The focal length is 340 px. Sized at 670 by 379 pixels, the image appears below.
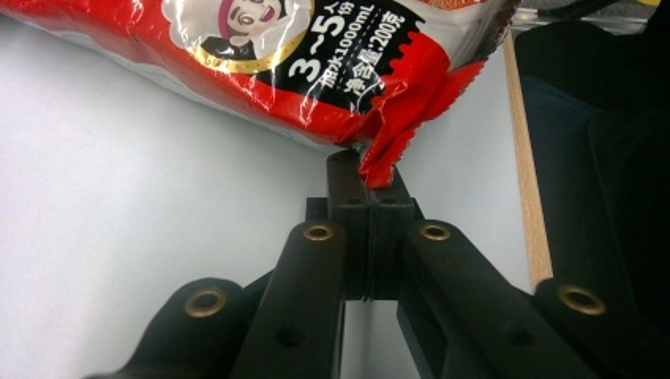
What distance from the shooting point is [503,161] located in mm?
122

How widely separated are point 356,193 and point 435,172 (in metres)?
0.050

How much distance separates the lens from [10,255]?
0.344 ft

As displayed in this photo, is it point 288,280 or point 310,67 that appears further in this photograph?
point 310,67

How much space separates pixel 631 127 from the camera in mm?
223

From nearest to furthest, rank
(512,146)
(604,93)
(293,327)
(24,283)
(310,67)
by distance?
(293,327)
(310,67)
(24,283)
(512,146)
(604,93)

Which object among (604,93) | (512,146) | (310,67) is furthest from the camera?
(604,93)

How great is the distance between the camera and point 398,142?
83 mm

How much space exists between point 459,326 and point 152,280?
0.294 ft

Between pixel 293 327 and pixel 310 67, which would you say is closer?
pixel 293 327

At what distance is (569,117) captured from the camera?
24.1cm

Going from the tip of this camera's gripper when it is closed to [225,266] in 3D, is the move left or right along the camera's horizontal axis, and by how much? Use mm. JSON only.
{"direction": "left", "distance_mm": 38}

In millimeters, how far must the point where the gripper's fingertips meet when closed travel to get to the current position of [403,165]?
24

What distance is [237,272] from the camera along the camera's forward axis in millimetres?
104

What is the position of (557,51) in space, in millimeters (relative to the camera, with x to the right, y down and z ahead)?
(205, -128, 314)

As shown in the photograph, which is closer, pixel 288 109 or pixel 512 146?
pixel 288 109

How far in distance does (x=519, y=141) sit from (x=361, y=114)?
7.7 centimetres

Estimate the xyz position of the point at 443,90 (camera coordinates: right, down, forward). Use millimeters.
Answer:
(25, -23, 81)

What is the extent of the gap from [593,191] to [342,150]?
173 millimetres

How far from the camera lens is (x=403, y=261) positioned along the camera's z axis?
7.3 cm

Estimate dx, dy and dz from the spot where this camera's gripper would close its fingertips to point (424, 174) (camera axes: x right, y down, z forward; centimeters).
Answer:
(2.6, -0.1, 1.1)

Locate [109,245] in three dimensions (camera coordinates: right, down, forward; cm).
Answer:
(-7.0, 1.8, 10.7)

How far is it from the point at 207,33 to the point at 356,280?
0.070 m

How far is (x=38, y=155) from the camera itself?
0.392 ft

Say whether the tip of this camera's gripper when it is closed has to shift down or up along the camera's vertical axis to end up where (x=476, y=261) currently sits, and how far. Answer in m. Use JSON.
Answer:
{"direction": "down", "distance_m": 0.018}

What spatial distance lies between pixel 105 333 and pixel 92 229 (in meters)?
0.033

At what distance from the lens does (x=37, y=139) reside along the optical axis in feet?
0.401
